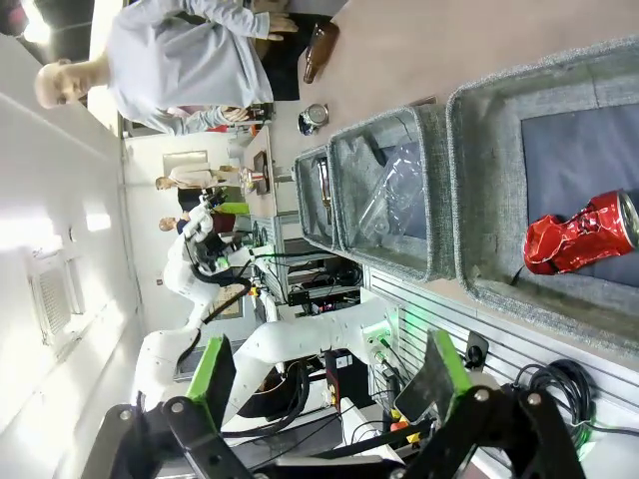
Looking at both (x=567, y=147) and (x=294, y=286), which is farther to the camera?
(x=294, y=286)

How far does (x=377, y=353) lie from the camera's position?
97.6 centimetres

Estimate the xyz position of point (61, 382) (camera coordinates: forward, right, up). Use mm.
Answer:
(2070, -1934, -1021)

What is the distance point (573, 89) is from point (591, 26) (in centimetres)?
7.3

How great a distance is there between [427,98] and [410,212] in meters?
0.191

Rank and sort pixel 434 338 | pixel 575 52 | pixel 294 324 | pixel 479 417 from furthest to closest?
pixel 294 324
pixel 575 52
pixel 434 338
pixel 479 417

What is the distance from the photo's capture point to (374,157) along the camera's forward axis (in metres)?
0.635

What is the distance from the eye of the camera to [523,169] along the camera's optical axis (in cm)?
34.2

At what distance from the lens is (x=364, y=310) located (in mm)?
1002

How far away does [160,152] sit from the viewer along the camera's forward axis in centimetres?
506.3

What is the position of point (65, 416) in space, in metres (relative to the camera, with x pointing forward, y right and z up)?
(1.953, -1.858, -1.245)

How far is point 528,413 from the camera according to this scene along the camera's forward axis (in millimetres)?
87

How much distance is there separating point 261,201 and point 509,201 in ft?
7.275

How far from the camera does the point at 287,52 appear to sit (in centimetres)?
102.2

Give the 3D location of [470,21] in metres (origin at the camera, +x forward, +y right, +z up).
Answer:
(0.375, 0.195, 0.291)

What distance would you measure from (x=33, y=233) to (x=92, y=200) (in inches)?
61.76

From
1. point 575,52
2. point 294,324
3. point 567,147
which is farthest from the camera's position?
point 294,324

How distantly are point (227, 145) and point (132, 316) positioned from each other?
288.8 cm

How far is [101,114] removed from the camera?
4201 mm

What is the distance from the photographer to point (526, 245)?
0.308 m
